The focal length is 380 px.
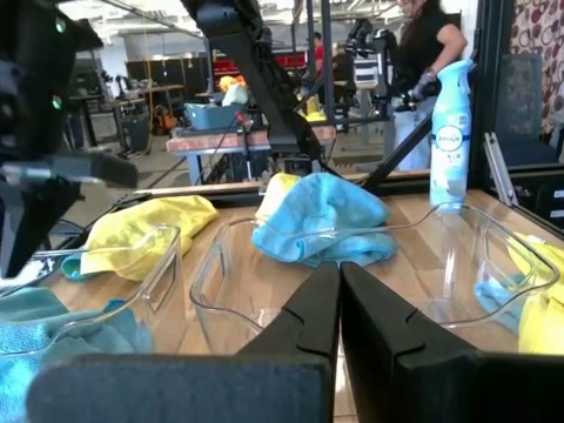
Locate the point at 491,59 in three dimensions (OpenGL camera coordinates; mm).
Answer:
(368, 267, -642)

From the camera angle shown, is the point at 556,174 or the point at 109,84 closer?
the point at 556,174

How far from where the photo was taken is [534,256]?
0.363m

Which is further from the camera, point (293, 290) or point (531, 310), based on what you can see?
point (293, 290)

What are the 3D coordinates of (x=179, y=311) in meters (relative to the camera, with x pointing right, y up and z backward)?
(-0.114, -0.112, -0.432)

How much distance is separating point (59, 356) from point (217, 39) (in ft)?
1.440

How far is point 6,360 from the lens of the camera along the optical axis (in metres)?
0.279

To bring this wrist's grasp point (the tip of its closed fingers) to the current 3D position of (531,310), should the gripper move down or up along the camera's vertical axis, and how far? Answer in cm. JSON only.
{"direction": "down", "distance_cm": 5.8}

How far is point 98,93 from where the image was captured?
424.3 centimetres

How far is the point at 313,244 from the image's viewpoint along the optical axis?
19.42 inches

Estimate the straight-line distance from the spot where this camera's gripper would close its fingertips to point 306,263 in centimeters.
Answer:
39.8

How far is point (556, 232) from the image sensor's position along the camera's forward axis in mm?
523

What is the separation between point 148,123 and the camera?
175.20 inches

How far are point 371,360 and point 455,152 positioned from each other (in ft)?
1.977

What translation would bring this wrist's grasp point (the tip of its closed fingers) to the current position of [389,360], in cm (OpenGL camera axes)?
(0.0, -0.4, 4.8)

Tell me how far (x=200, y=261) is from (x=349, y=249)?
0.213m

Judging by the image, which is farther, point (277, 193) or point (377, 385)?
point (277, 193)

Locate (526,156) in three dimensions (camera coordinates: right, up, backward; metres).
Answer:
(0.544, 0.121, -0.806)

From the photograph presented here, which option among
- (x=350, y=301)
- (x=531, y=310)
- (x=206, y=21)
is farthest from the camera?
(x=206, y=21)

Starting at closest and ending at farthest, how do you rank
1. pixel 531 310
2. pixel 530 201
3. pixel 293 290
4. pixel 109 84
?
pixel 531 310
pixel 293 290
pixel 530 201
pixel 109 84

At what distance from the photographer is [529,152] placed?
817 mm

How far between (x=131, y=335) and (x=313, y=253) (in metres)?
0.231

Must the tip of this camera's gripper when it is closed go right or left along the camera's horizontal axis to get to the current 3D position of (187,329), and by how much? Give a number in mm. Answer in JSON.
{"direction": "left", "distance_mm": 115}

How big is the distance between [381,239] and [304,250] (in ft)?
0.353

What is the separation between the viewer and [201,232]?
659 millimetres

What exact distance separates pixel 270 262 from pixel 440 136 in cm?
34.1

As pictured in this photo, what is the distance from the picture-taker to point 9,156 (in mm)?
272
